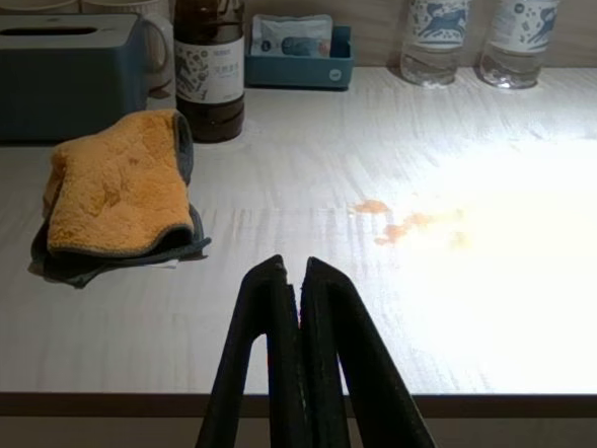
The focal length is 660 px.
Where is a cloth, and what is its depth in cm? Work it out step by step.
Position in the image: (123, 222)
Endpoints: (95, 135), (129, 264)
Span in pixels = √((129 - 95)² + (264 - 135)²) = 133 px
True span ≈ 9.8 cm
Depth = focal length · true span / span in pixels = 660 · 9.8 / 133 = 48.6 cm
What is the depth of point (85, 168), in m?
0.444
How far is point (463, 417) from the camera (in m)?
0.371
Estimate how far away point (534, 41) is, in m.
0.686
